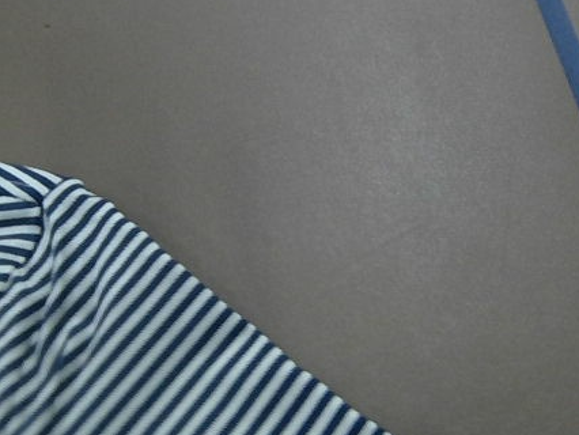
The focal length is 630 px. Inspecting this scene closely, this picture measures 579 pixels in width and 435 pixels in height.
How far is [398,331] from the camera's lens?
0.690 feet

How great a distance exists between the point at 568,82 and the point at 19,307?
22.2 cm

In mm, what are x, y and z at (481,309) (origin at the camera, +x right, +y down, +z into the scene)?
(64, 31, 211)

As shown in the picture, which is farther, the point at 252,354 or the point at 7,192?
the point at 7,192

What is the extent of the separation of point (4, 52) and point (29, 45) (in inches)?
0.44

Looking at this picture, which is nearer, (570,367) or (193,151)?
(570,367)

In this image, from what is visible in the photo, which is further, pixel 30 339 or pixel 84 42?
pixel 84 42

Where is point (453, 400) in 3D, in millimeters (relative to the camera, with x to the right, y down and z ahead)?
(51, 58, 200)

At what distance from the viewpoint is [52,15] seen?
11.14 inches

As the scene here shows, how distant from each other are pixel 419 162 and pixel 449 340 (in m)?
0.067

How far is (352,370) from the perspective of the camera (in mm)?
206

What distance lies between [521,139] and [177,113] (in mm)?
135

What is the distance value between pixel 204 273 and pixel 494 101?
5.10 inches

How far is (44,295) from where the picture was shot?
0.730 ft

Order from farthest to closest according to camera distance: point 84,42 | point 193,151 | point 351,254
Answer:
point 84,42, point 193,151, point 351,254

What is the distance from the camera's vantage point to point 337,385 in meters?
0.205

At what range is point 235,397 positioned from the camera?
0.673 feet

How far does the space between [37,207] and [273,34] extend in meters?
0.120

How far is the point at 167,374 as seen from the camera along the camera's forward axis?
21.0 cm

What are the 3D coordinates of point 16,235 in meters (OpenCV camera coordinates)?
(-0.103, 0.007, 0.236)

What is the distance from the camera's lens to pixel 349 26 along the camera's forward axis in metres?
0.266

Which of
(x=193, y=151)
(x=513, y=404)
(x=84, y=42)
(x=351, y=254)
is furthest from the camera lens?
(x=84, y=42)

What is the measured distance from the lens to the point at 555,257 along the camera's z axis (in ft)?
0.710
